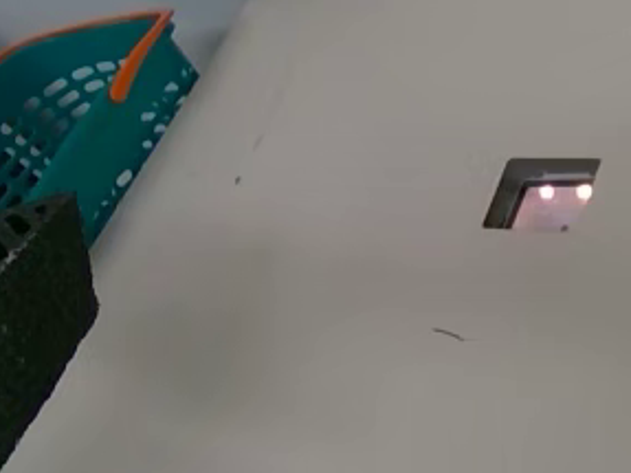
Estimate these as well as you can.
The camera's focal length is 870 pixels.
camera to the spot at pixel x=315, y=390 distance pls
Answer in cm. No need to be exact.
Roughly 51 centimeters
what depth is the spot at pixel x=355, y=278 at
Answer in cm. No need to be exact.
Roughly 54 centimeters
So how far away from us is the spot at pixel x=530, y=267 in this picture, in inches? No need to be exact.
Roughly 18 inches
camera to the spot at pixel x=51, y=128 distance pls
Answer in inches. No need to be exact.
Roughly 38 inches
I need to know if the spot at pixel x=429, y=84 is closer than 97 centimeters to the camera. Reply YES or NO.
YES
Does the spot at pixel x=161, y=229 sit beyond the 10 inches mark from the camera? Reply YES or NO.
YES
